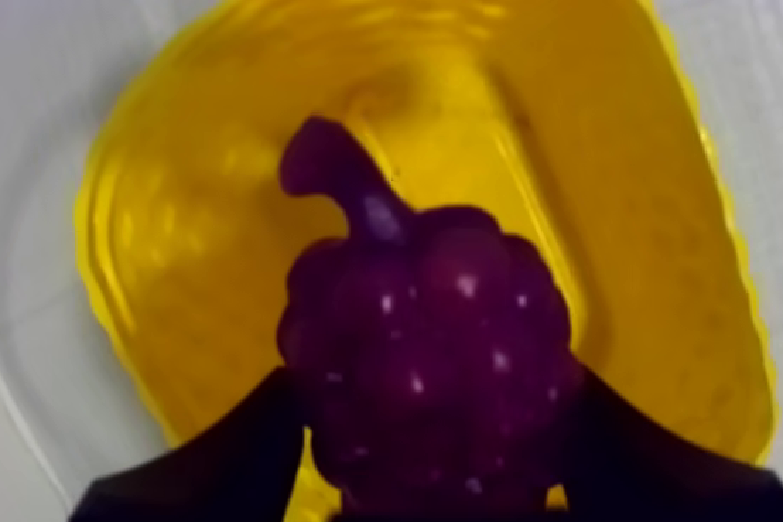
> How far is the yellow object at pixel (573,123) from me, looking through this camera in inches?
Approximately 8.0 inches.
